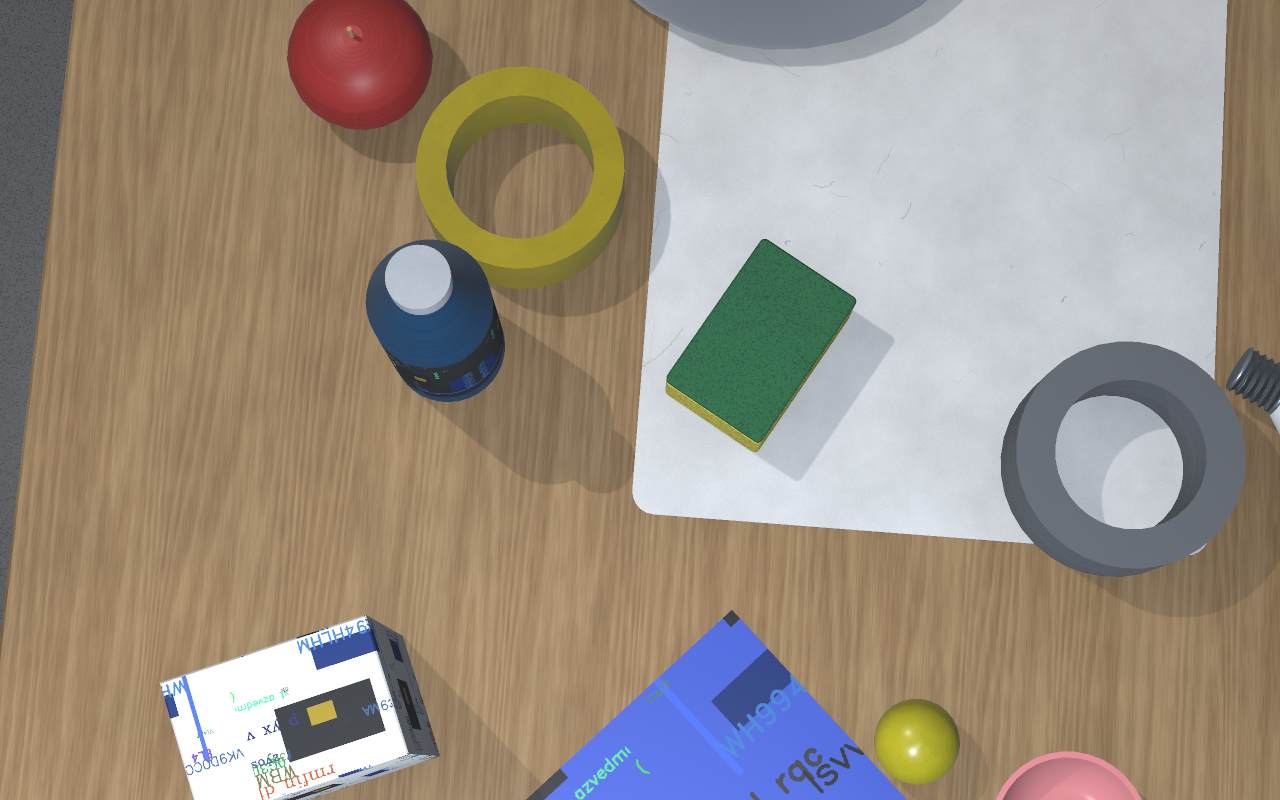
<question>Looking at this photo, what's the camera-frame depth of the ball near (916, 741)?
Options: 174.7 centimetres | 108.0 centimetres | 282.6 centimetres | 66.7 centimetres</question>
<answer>108.0 centimetres</answer>
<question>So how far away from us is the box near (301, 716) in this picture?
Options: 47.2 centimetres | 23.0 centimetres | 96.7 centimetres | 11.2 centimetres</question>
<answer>96.7 centimetres</answer>
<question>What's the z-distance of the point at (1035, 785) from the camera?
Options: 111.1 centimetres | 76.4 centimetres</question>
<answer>111.1 centimetres</answer>
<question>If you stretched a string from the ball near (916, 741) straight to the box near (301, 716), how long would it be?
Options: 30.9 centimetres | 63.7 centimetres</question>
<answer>30.9 centimetres</answer>
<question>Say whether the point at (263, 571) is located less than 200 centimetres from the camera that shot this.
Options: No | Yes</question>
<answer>Yes</answer>
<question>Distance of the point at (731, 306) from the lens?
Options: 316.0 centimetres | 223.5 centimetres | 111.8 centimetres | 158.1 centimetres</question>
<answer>111.8 centimetres</answer>
